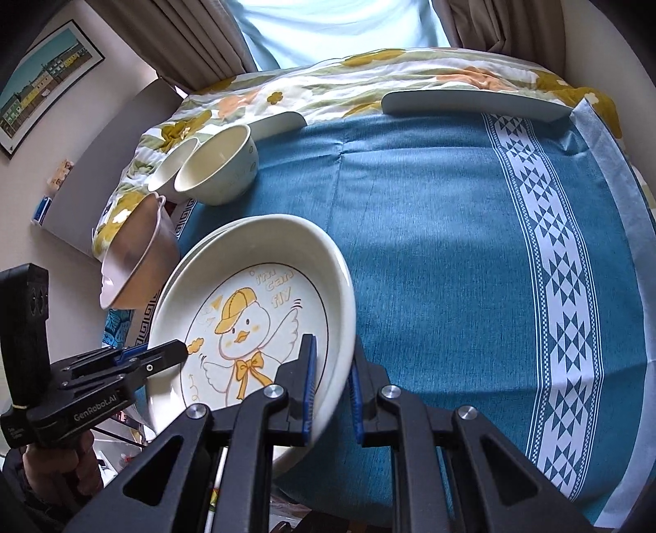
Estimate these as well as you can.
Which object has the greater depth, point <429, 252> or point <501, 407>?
point <429, 252>
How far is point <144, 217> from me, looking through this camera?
approximately 28.5 centimetres
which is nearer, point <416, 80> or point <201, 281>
point <201, 281>
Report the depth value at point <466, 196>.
approximately 18.4 centimetres
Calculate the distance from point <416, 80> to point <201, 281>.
approximately 81.4 centimetres
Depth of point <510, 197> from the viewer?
approximately 17.1 centimetres
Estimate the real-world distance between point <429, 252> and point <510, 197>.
approximately 10.0 centimetres
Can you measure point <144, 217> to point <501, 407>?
approximately 44.8 centimetres
